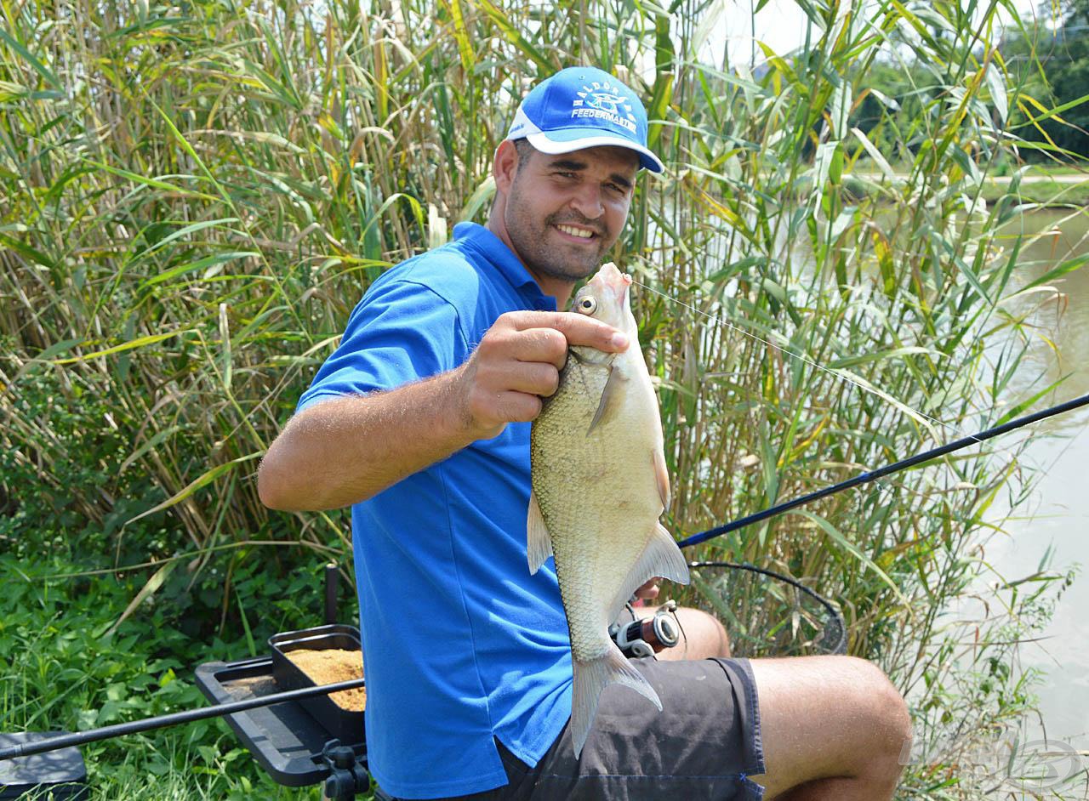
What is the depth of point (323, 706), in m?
2.48
